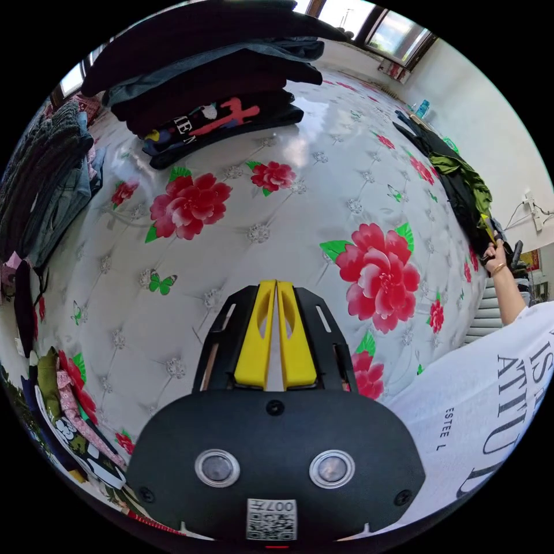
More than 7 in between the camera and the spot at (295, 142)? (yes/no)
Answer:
Yes.
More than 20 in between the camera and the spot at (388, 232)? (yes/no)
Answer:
No.
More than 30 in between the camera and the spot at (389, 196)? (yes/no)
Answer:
No.
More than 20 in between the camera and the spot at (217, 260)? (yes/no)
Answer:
No.
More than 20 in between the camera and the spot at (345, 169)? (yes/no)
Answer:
No.
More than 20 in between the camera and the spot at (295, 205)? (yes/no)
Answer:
No.
